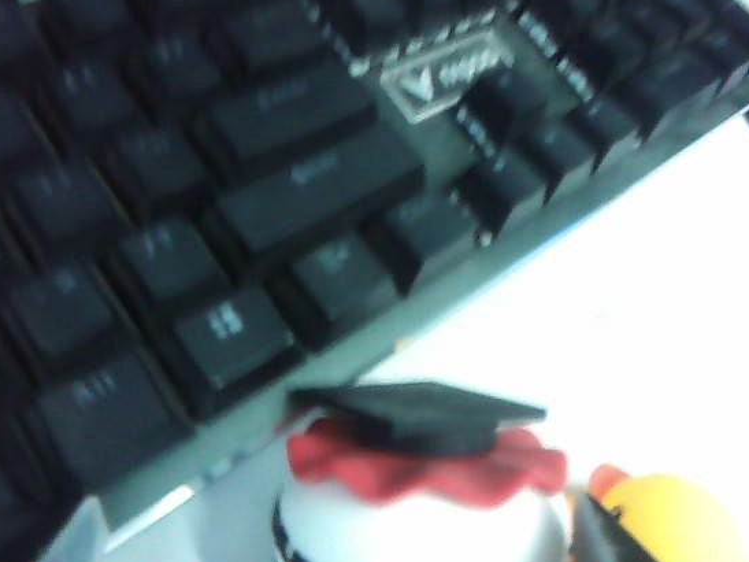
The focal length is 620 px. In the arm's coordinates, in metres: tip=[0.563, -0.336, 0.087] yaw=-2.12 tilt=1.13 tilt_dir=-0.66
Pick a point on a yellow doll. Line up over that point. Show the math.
Yellow doll: pixel (675, 532)
Where the gripper would land: (326, 509)
Error right in the image: about 0.063 m
Error up in the image: about 0.001 m
Image right, in the arm's axes = (cos(yaw), sin(yaw)) = (cos(-2.12), sin(-2.12)) = (-0.522, -0.853)
Image up, in the arm's axes = (-sin(yaw), cos(yaw)) = (0.853, -0.522)
Move = error right * image right + error up * image up = 0.063 * (-0.522, -0.853) + 0.001 * (0.853, -0.522) = (-0.032, -0.054) m
Target = tip + move = (0.563, -0.336) + (-0.032, -0.054) = (0.531, -0.390) m
Length of the move = sqrt((-0.032)^2 + (-0.054)^2) = 0.063 m
Lined up before moving (within 0.02 m)? 0.063 >= 0.02, so no
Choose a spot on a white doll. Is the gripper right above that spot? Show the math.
White doll: pixel (415, 506)
Where the gripper would land: (326, 509)
Error right in the image: about 0.013 m
Error up in the image: about 0.001 m
Image right, in the arm's axes = (cos(yaw), sin(yaw)) = (cos(-2.12), sin(-2.12)) = (-0.522, -0.853)
Image up, in the arm's axes = (-sin(yaw), cos(yaw)) = (0.853, -0.522)
Move = error right * image right + error up * image up = 0.013 * (-0.522, -0.853) + 0.001 * (0.853, -0.522) = (-0.006, -0.012) m
Target = tip + move = (0.563, -0.336) + (-0.006, -0.012) = (0.557, -0.348) m
Length of the move = sqrt((-0.006)^2 + (-0.012)^2) = 0.013 m
Lined up (within 0.02 m)? 0.013 < 0.02, so yes
